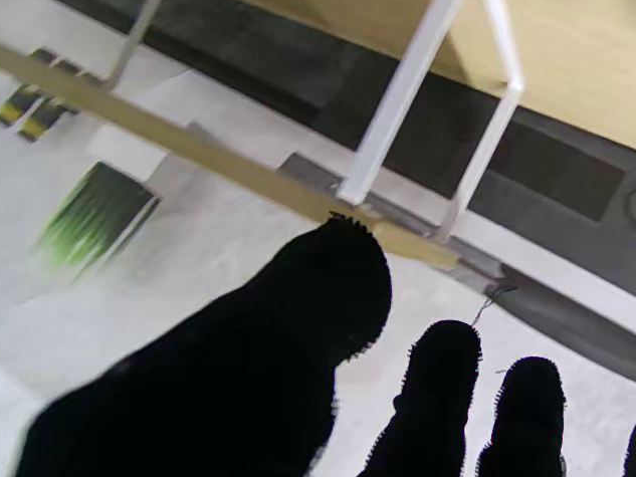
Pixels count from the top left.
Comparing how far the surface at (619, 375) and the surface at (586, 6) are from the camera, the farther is the surface at (619, 375).
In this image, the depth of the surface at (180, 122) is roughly 59.5cm.
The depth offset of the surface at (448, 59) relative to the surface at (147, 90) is -21.8cm.
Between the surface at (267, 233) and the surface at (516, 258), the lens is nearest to the surface at (516, 258).
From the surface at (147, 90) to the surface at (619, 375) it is 53.6cm.
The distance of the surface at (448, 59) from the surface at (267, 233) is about 23.1cm.
